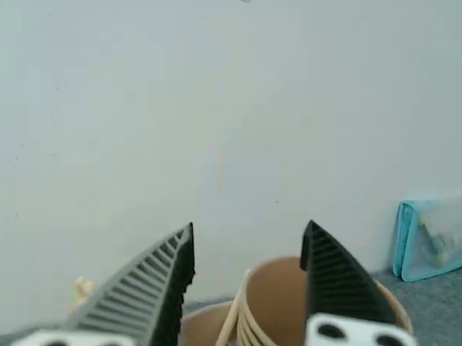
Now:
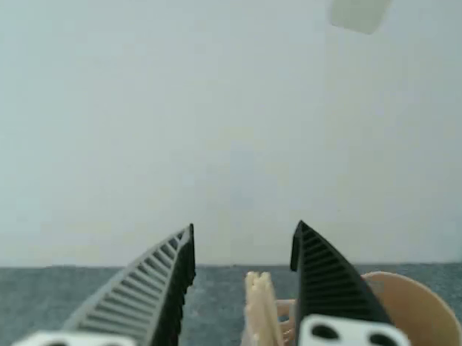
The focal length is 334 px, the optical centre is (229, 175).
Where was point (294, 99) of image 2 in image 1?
[170, 95]
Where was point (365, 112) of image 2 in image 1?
[256, 110]
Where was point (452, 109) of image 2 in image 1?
[343, 105]
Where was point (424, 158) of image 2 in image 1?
[327, 162]
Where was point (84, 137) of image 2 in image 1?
out of view
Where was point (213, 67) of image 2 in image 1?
[56, 52]
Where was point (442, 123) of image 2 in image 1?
[336, 121]
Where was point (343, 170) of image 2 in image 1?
[245, 182]
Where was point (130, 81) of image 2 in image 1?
out of view
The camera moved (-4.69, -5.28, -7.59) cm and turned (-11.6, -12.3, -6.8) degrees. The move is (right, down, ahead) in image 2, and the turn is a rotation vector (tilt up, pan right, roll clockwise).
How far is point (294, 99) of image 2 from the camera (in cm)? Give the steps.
Match in image 1: (170, 95)
Lens distortion: small
Without the rotation = (170, 95) rotated by (11.6, 12.3, 6.8) degrees = (255, 18)
Parallax in y = 18 - 99 = -81 px
Pixels from centre = 18 - 175 = -157 px
Depth = (focal length × move down - pixels from centre × move ahead) / parallax = (334 × (-5.28) - (-157) × (-7.59)) / (-81) = (-1763.52 - 1191.63) / (-81) = -2955.15 / (-81) = 36.5 cm
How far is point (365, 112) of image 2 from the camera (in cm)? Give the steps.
Match in image 1: (256, 110)
Lens distortion: small
Without the rotation = (256, 110) rotated by (11.6, 12.3, 6.8) degrees = (348, 40)
Parallax in y = 40 - 112 = -72 px
Pixels from centre = 40 - 175 = -135 px
Depth = (focal length × move down - pixels from centre × move ahead) / parallax = (334 × (-5.28) - (-135) × (-7.59)) / (-72) = (-1763.52 - 1024.65) / (-72) = -2788.17 / (-72) = 38.7 cm
